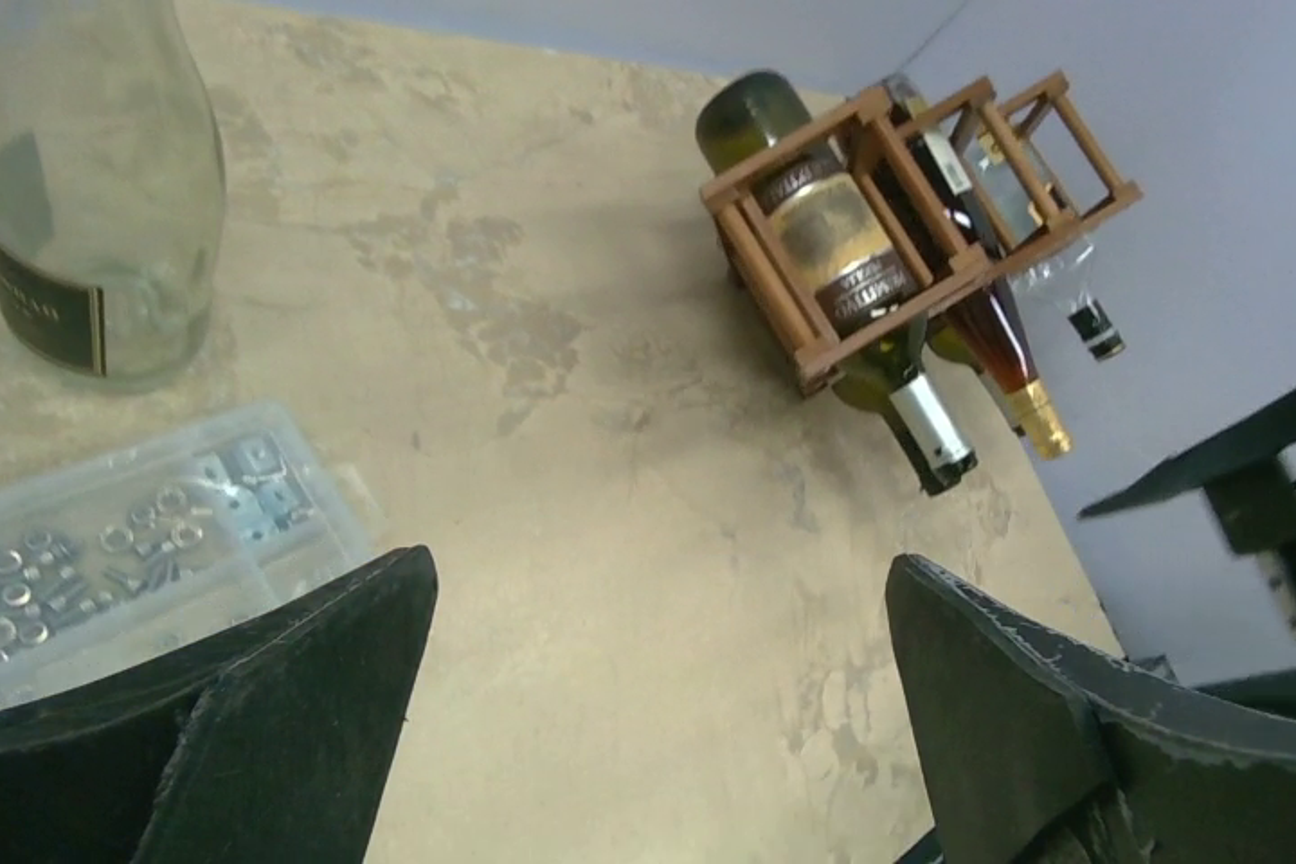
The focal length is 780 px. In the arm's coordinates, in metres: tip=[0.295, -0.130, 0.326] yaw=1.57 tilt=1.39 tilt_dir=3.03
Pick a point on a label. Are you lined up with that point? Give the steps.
Label: pixel (49, 306)
Spot straight below the gripper: (343, 753)
Offset right in the image ≈ -0.164 m
Offset up in the image ≈ 0.151 m
Image right, in the arm's axes = (cos(yaw), sin(yaw)) = (cos(1.57), sin(1.57)) = (0.001, 1.000)
Image up, in the arm's axes = (-sin(yaw), cos(yaw)) = (-1.000, 0.001)
Move = offset right * image right + offset up * image up = -0.164 * (0.001, 1.000) + 0.151 * (-1.000, 0.001) = (-0.151, -0.164) m
Goal = tip + move = (0.295, -0.130) + (-0.151, -0.164) = (0.144, -0.294) m
Length of the move = sqrt((-0.151)^2 + (-0.164)^2) = 0.223 m
Lined up (within 0.02 m)? 0.223 >= 0.02, so no
